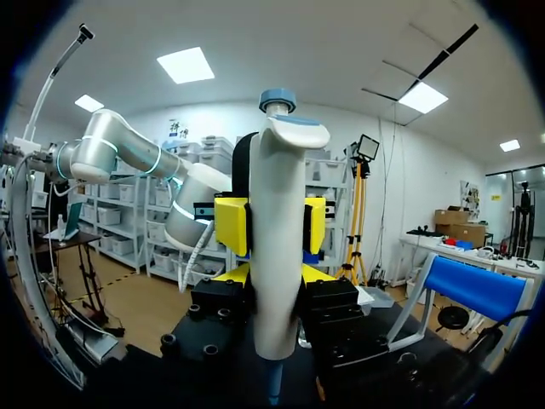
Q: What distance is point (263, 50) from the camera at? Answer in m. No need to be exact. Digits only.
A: 1.4
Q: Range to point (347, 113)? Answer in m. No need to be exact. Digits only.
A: 2.4
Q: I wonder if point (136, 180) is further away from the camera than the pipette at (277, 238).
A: Yes
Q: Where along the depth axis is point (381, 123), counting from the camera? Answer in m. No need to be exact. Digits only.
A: 2.4
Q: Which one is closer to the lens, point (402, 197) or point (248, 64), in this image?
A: point (248, 64)
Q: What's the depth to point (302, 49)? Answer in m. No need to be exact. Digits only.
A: 1.3
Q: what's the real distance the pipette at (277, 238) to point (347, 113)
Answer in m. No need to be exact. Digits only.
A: 2.9
